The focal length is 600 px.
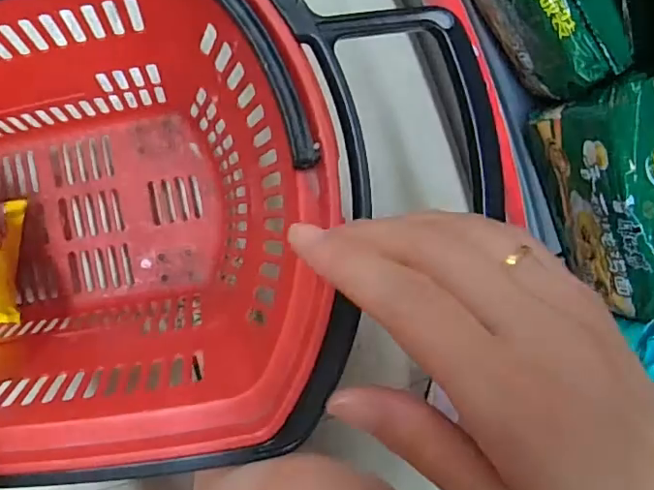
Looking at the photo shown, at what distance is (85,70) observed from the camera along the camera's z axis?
452 mm

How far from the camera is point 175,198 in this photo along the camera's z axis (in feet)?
2.030

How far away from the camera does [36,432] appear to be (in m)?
0.323

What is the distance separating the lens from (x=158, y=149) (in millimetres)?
613

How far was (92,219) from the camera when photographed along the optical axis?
602 mm

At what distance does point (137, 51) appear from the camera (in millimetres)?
445
